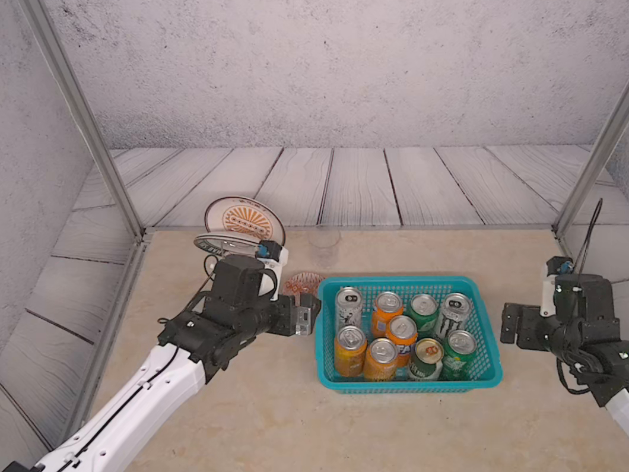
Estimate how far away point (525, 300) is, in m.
1.083
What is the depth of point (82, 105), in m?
0.972
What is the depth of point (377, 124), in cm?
103.2
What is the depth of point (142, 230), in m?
1.264
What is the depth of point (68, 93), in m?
0.937
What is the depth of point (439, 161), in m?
1.104
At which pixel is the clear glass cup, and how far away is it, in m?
(326, 240), 1.126 m
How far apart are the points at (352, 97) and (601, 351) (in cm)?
70.6
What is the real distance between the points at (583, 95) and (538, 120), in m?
0.098
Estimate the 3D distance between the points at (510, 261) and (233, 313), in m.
0.842
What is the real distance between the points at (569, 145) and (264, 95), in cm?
72.9
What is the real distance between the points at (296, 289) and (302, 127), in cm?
37.9
